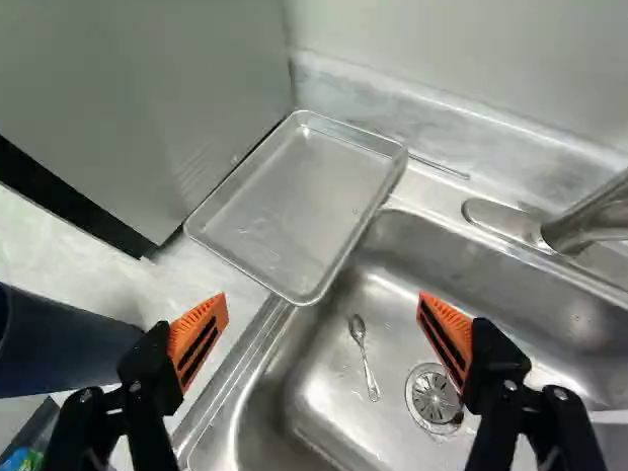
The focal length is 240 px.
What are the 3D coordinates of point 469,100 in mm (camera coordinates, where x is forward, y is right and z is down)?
(353, 230, -199)

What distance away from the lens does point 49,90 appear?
0.18 metres

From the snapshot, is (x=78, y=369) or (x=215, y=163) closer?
(x=78, y=369)

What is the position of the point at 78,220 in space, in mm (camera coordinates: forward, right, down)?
(242, -233, -15)

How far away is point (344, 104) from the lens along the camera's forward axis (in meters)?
0.44

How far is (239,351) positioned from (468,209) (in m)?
0.39

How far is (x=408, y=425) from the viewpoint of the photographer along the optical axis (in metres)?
0.42

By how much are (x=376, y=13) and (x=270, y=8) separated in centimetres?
14.4

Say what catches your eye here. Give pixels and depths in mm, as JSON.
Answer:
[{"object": "empty metal tray", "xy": [300, 208], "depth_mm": 393}, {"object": "spoon", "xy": [365, 357], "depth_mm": 472}]

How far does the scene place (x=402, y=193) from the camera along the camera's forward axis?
1.305 feet

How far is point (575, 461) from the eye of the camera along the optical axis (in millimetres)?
70

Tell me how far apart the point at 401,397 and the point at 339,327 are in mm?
170

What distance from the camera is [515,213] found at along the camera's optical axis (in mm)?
356

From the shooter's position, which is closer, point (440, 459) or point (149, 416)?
point (149, 416)

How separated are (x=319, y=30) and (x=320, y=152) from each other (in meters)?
0.18

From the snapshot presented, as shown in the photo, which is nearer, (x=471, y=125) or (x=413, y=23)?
(x=413, y=23)

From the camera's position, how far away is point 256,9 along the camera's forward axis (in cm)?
30.9

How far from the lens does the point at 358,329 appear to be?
1.613 feet
